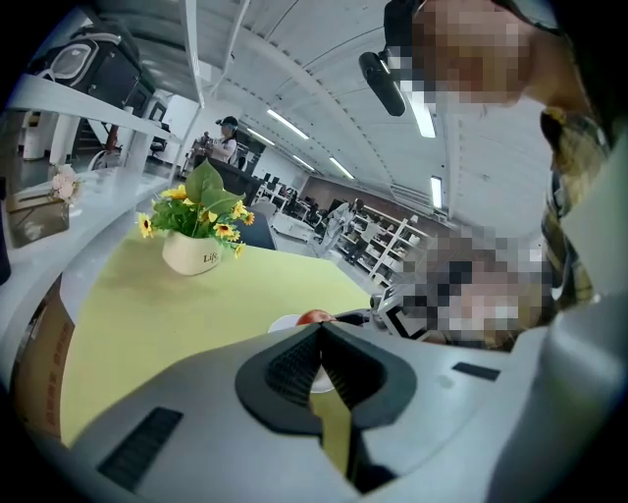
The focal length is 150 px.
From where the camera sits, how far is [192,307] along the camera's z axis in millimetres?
192

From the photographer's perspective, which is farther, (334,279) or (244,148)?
(244,148)

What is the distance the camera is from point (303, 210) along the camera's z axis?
473.4cm

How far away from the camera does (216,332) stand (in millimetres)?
183

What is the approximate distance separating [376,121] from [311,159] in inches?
128.47

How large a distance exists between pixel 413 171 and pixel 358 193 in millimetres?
2225

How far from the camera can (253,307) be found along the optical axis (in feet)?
0.886

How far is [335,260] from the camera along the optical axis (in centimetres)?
281.8

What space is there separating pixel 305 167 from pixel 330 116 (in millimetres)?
2329

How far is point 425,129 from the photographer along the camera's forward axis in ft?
4.154

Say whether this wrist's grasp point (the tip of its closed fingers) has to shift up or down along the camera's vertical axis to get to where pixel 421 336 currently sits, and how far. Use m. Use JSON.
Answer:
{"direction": "down", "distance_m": 0.050}

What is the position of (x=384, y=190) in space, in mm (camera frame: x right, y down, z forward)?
(2274, -2064, 4554)

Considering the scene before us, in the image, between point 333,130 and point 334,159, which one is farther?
point 334,159

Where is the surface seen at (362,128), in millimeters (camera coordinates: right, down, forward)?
(943, -2535, 2469)

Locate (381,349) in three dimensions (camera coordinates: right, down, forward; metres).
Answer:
(0.032, 0.049, 0.063)

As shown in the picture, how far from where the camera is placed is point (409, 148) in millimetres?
2257

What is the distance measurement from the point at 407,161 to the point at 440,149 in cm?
96.6

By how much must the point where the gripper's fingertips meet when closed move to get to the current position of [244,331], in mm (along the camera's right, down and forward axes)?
(-126, 79, 103)

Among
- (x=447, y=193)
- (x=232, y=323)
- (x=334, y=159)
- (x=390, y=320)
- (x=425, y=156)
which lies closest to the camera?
(x=390, y=320)

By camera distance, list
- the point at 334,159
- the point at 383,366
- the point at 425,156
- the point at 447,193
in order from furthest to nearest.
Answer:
the point at 334,159, the point at 447,193, the point at 425,156, the point at 383,366

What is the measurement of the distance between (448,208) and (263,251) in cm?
435.8

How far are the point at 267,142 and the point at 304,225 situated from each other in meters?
3.550

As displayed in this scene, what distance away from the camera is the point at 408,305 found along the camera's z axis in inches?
5.70

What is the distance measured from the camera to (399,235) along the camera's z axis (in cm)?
401.0

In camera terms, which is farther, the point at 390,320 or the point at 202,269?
the point at 202,269

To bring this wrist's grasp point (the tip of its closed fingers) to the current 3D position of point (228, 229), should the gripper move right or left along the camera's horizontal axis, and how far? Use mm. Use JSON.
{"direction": "left", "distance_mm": 162}

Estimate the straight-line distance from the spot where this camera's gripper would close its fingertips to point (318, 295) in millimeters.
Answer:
342
